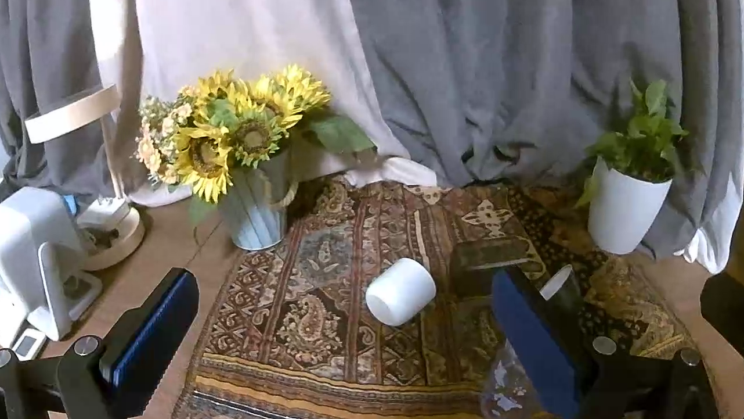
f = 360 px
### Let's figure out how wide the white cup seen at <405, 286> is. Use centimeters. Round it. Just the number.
8

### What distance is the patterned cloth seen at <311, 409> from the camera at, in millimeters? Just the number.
308

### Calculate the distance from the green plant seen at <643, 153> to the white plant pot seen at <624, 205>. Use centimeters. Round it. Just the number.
9

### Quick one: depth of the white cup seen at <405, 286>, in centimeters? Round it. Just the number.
40

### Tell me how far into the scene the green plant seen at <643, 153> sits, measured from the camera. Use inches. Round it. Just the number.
16

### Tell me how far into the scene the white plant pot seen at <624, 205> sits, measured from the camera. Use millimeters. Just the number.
412

